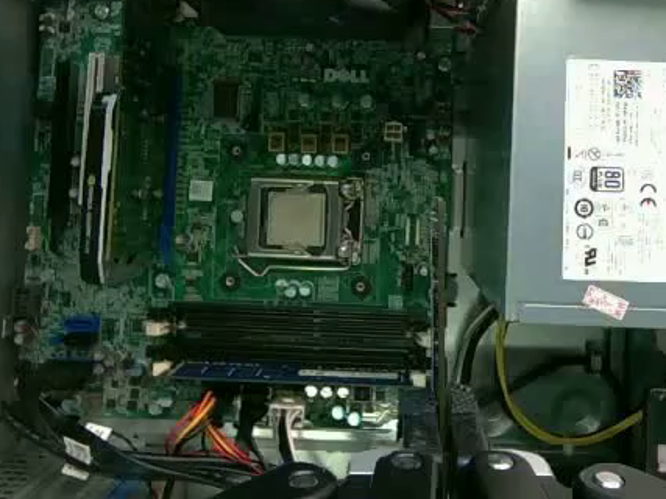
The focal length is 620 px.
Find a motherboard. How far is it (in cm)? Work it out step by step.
Pixel: (239, 191)
Endpoints: (30, 197), (441, 242)
Size in the image = √((441 - 30)² + (242 - 197)²) = 413 px
Physical size ≈ 23.8 cm
Depth = focal length × physical size / size in the image = 620 × 23.8 / 413 = 35.7 cm
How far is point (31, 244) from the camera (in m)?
0.35
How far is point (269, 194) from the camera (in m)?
0.35
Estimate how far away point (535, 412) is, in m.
0.36
